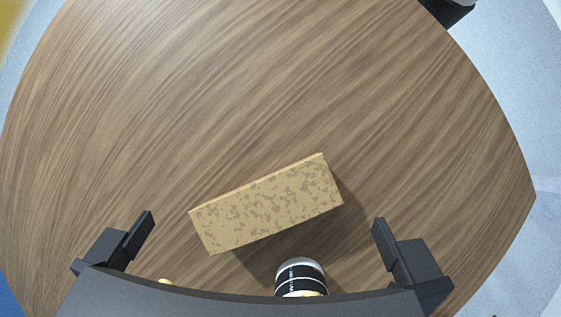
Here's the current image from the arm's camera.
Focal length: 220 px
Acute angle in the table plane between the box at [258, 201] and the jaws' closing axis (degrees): 25
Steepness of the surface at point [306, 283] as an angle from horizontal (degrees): 90
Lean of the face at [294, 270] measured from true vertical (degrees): 0
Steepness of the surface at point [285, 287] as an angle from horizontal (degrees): 90
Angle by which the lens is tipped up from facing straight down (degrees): 3
